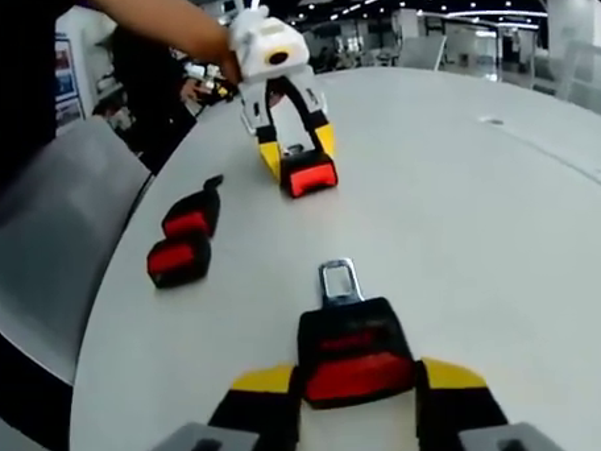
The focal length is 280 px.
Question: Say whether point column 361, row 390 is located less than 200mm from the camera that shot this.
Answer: Yes.

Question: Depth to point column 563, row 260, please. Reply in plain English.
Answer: Point column 563, row 260 sits about 132mm away.

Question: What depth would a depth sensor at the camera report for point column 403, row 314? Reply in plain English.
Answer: The depth is 143mm.

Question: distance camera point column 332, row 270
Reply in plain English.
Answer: Close to 178mm.

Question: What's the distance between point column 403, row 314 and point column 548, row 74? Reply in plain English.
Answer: Estimated: 3123mm.

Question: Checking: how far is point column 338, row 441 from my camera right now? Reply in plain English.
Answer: Its depth is about 95mm.

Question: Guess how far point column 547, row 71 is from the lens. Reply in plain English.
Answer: Approximately 1589mm.

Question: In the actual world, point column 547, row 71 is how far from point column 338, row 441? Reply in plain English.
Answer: 3217mm

